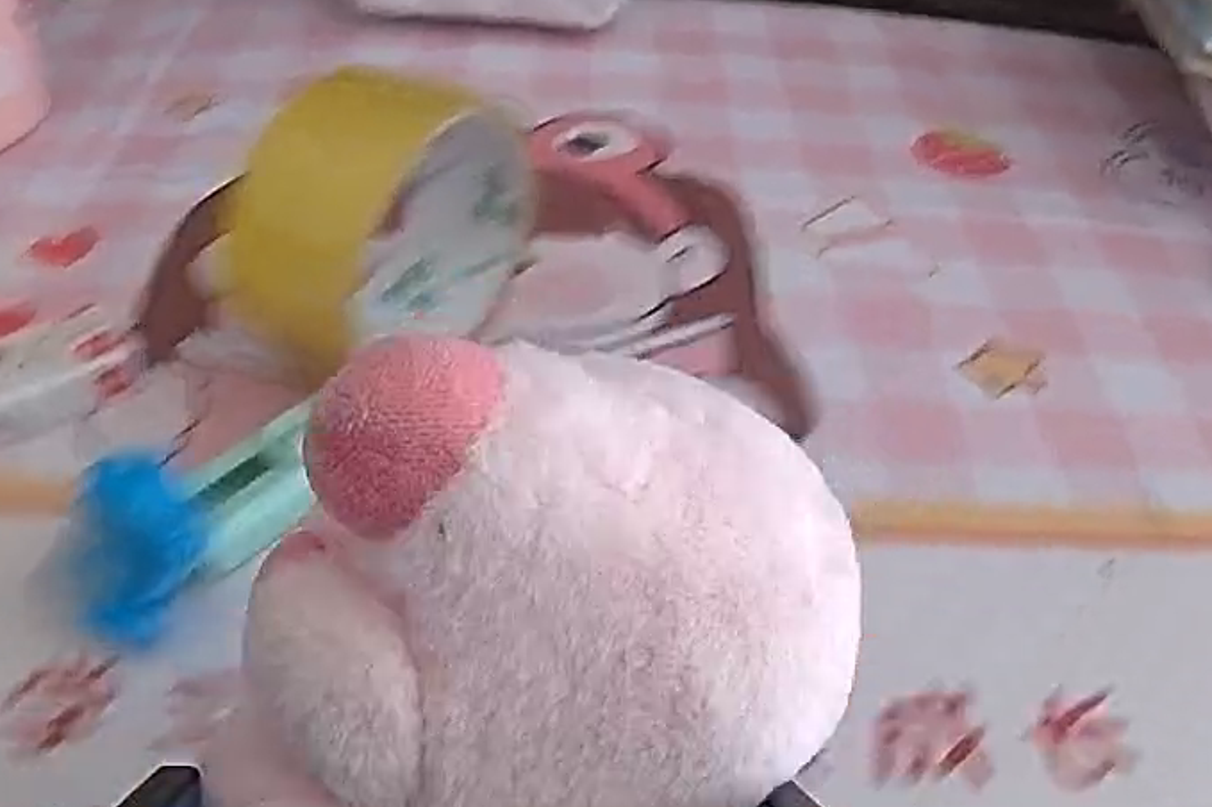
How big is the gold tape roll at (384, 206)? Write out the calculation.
Physical span ~ 8.3 cm
Opposite edges: (316, 374), (436, 84)
Apparent span = sqrt((436 - 316)**2 + (374 - 84)**2) = 314 px
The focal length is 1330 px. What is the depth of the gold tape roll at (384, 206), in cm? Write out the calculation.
Distance = focal length * physical span / apparent span = 1330 * 8.3 / 314 = 35.2 cm
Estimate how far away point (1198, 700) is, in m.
0.281
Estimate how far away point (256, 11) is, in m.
0.584
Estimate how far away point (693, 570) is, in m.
0.117
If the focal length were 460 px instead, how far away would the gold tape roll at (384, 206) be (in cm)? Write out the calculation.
Distance = focal length * physical span / apparent span = 460 * 8.3 / 314 = 12.2 cm
